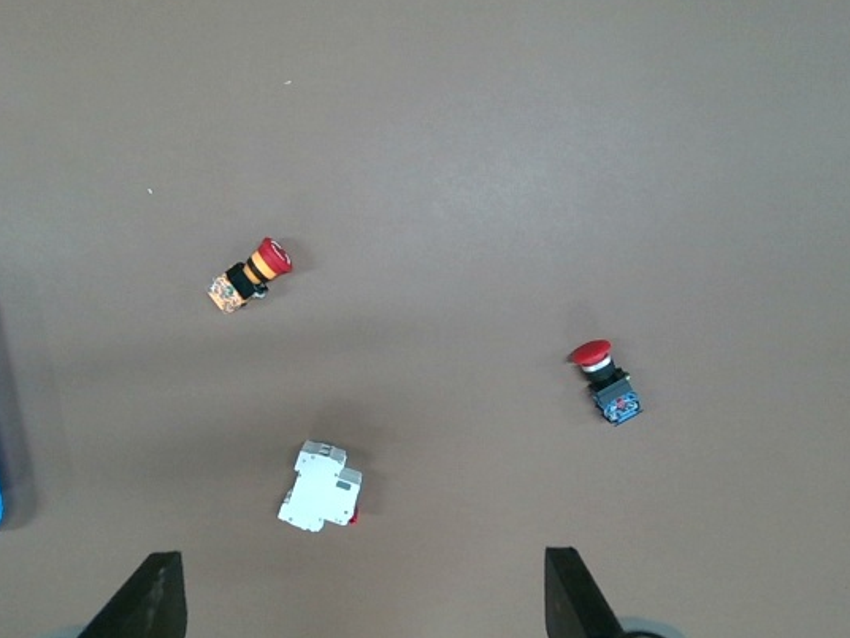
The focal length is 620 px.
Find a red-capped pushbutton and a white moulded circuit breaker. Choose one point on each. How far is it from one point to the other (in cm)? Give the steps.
Red-capped pushbutton: at (589, 357), depth ≈ 57.4 cm
White moulded circuit breaker: at (325, 492), depth ≈ 58.9 cm
Difference in the image plane ≈ 28.0 cm
Depth difference = 58.9 - 57.4 = 1.5 cm
Straight-line distance = sqrt(difference in the image plane^2 + depth difference^2) = sqrt(28.0^2 + 1.5^2) = 28.0 cm
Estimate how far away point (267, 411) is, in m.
0.614
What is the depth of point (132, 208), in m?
0.585
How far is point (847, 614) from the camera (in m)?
0.641
